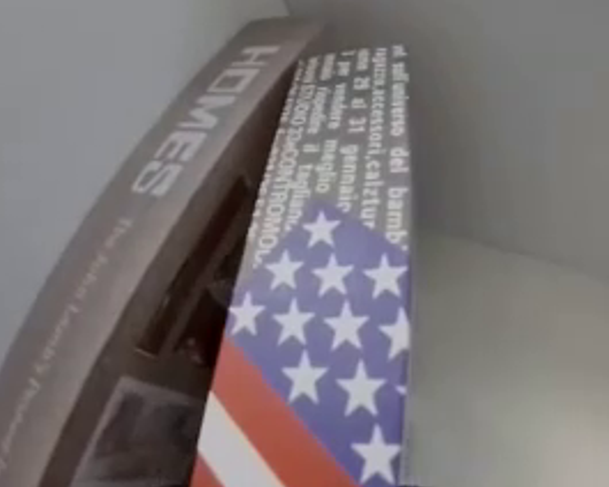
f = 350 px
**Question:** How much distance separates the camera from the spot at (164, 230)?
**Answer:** About 84 mm.

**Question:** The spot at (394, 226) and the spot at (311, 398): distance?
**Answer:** About 41 mm.

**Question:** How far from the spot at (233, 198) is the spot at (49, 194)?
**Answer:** About 53 mm.

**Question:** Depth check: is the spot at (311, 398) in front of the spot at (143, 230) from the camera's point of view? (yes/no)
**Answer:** Yes.

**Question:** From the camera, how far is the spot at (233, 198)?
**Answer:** About 101 mm.

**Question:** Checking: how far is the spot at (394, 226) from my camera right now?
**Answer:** About 77 mm.

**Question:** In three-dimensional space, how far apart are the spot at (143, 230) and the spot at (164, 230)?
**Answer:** About 7 mm.

